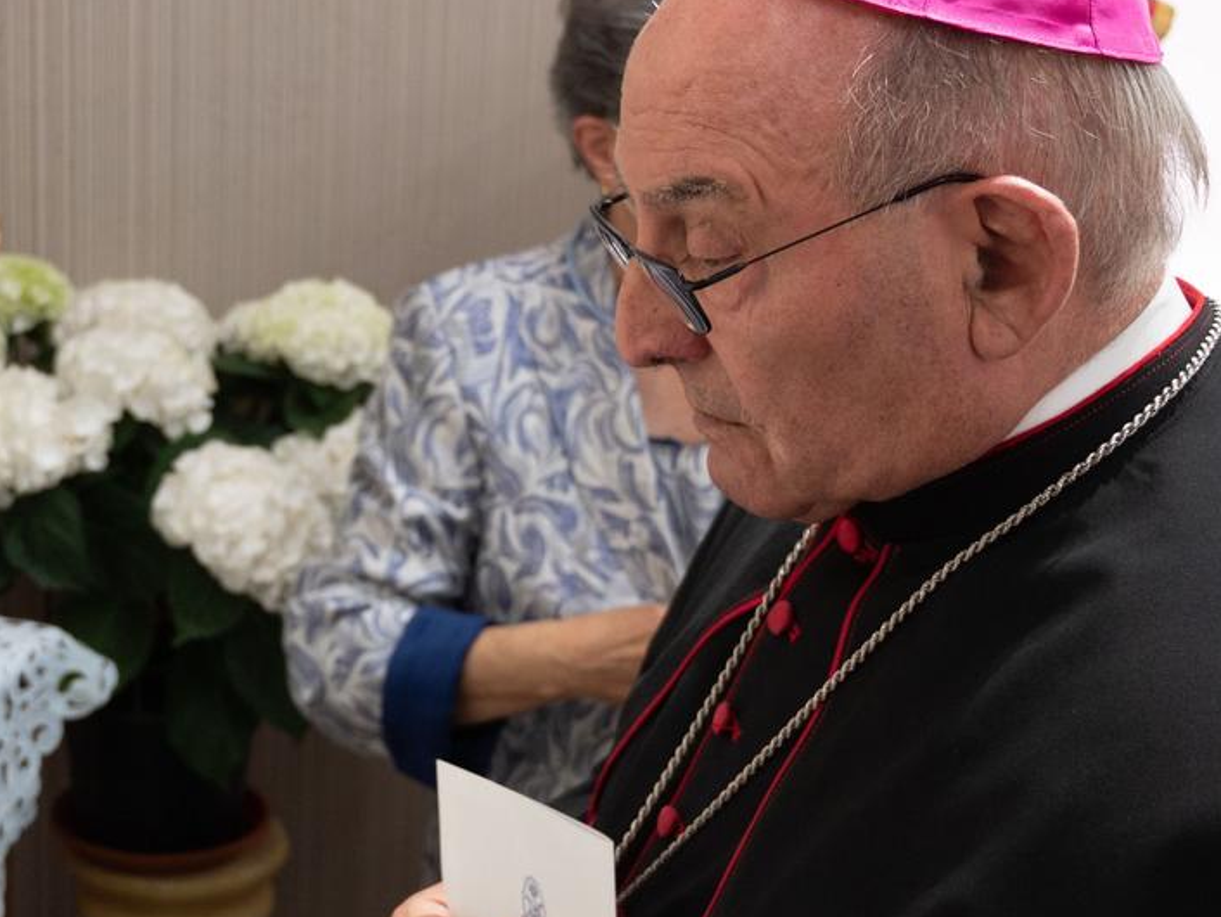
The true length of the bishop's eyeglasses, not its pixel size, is 13.1 cm.
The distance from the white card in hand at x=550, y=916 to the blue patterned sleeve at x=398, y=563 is 59.1 cm.
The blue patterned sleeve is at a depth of 154.2 cm.
